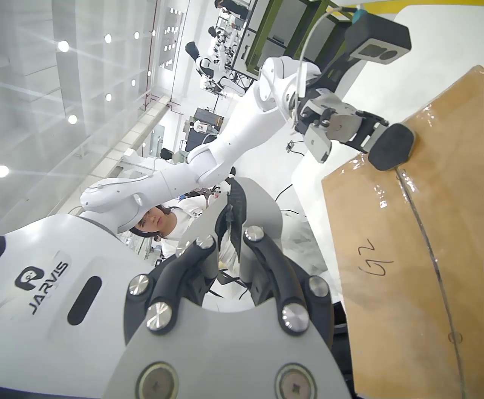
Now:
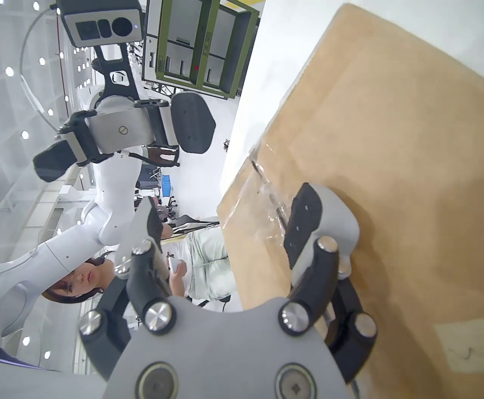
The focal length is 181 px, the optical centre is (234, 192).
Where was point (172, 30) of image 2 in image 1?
[273, 28]
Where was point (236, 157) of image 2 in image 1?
hidden
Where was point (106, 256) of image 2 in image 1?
[171, 209]
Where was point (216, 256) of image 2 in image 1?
hidden
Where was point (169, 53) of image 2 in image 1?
[263, 49]
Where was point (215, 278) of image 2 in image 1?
hidden
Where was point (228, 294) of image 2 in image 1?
hidden
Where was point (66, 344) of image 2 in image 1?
hidden
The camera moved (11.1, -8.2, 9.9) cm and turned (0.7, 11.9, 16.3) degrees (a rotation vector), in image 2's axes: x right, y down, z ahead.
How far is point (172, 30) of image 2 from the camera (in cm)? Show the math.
Same point in image 1: (273, 28)
Lens distortion: too large to triangulate
Estimated depth: about 137.0 cm
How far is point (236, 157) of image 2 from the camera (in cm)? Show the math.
Same point in image 1: hidden, so can't triangulate
Estimated depth: about 54.7 cm
